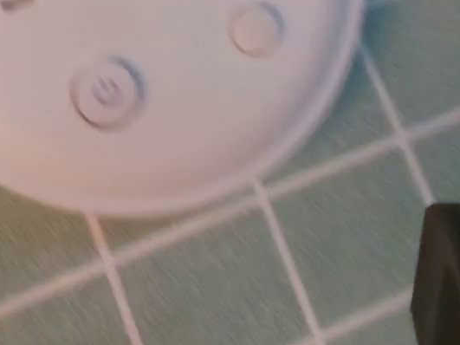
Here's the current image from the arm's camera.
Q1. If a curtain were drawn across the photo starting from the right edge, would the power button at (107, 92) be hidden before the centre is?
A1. no

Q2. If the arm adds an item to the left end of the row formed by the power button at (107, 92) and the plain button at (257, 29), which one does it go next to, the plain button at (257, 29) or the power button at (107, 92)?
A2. the power button

